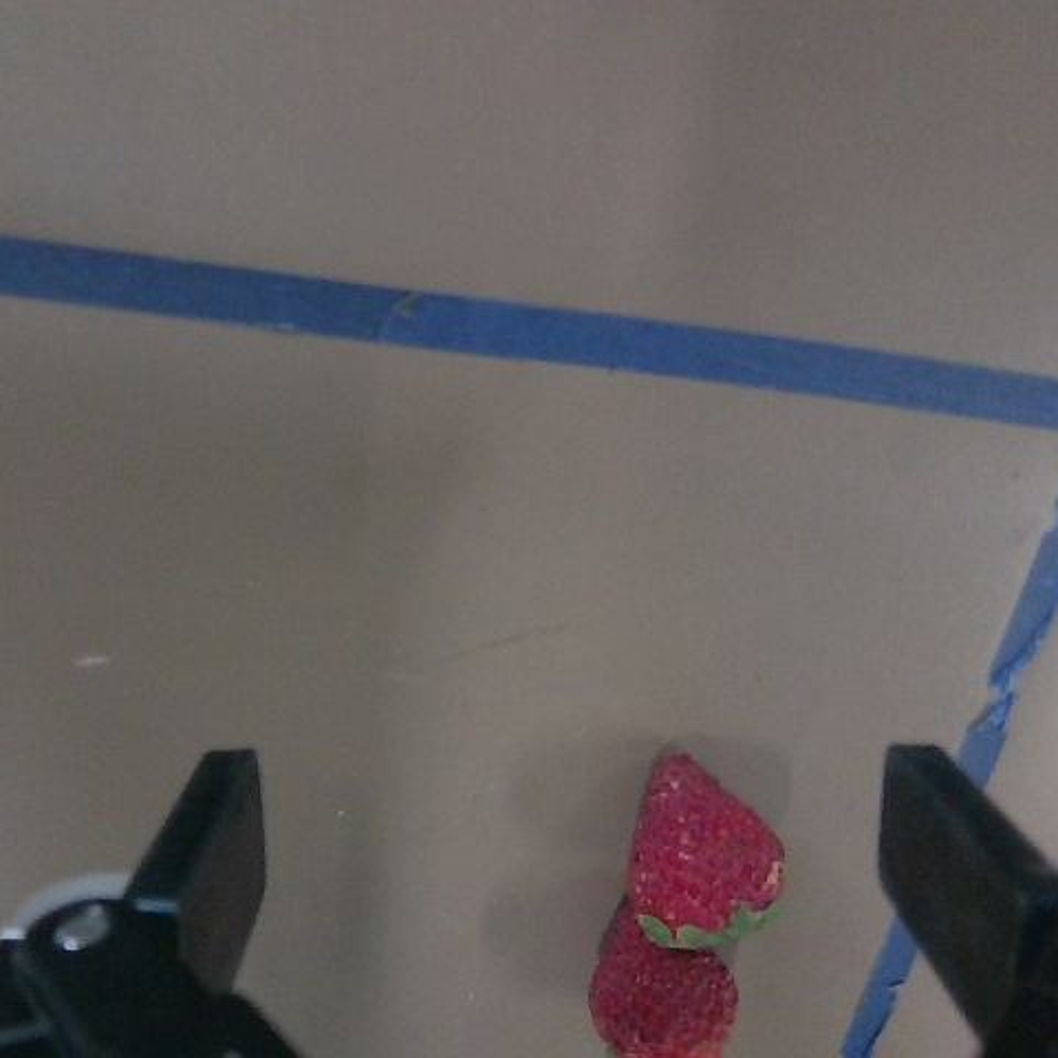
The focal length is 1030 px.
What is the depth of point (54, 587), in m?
0.19
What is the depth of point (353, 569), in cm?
19.7
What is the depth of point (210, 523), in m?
0.19
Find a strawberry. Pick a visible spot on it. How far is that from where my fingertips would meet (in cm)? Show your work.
Where the fingertips would meet: pixel (568, 776), depth ≈ 15.9 cm
Strawberry: pixel (708, 860), depth ≈ 20.2 cm
Forward = object depth - fingertip depth = 20.2 - 15.9 = 4.3 cm
Right of the fingertips ≈ 3.1 cm
Down from the fingertips ≈ 2.7 cm
Total distance = √(forward² + right² + down²) = √(4.3² + 3.1² + 2.7²) = 5.9 cm
